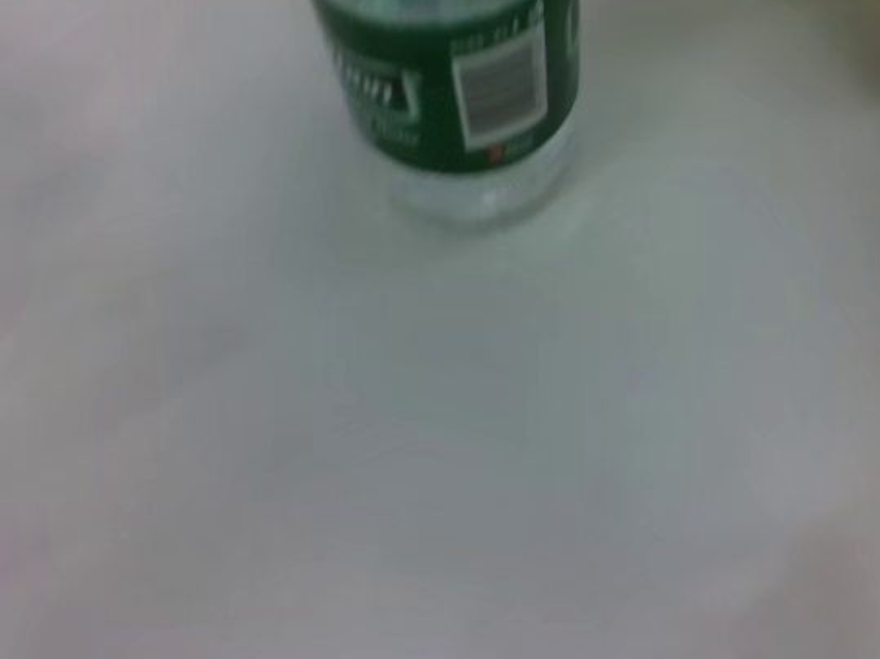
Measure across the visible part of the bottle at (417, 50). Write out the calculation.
Actual size: about 5.6 cm
Edges: (330, 50), (578, 50)
Size in the image = 578 - 330 = 248 px
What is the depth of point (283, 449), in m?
0.24
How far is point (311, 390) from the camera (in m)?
0.24
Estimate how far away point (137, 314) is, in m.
0.26
